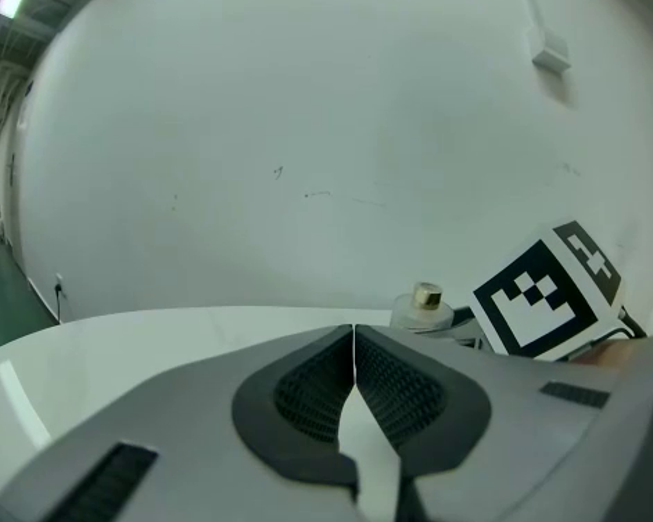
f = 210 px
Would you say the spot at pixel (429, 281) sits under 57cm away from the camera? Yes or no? yes
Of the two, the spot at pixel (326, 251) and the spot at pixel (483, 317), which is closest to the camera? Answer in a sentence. Between the spot at pixel (326, 251) and the spot at pixel (483, 317), the one more in the foreground is the spot at pixel (483, 317).
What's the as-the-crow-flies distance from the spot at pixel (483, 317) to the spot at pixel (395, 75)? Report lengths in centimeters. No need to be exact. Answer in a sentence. The vector from the spot at pixel (483, 317) to the spot at pixel (395, 75) has a length of 39cm.
